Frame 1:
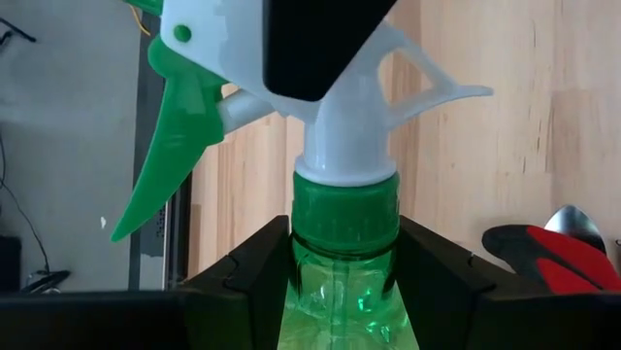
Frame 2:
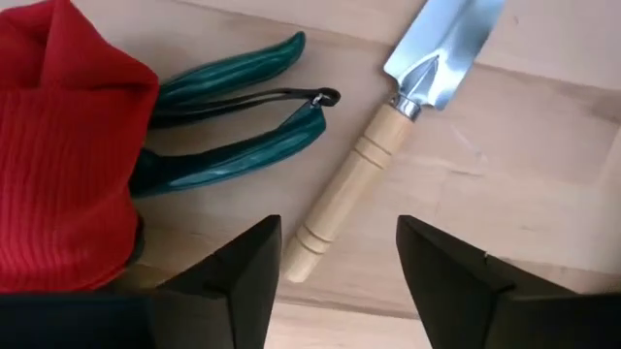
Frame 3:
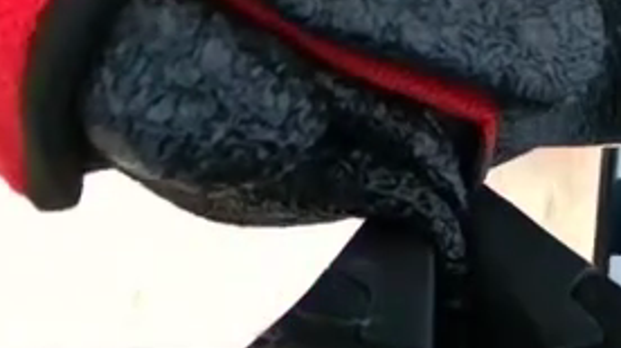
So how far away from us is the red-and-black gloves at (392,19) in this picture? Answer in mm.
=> 91 millimetres
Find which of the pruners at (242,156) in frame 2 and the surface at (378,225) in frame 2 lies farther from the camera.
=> the surface at (378,225) in frame 2
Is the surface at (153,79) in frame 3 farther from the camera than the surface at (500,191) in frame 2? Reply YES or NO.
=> NO
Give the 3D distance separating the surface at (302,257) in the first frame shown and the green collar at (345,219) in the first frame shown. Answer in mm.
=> 18 millimetres
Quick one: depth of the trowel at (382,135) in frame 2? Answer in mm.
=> 137 millimetres
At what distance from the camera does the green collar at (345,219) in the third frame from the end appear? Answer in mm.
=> 79 millimetres
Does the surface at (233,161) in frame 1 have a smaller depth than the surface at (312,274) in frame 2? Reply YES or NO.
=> NO
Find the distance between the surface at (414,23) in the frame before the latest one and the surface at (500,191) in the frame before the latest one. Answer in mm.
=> 94 millimetres
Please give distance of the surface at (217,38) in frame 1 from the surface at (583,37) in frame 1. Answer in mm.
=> 335 millimetres
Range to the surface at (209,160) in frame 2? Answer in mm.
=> 128 millimetres
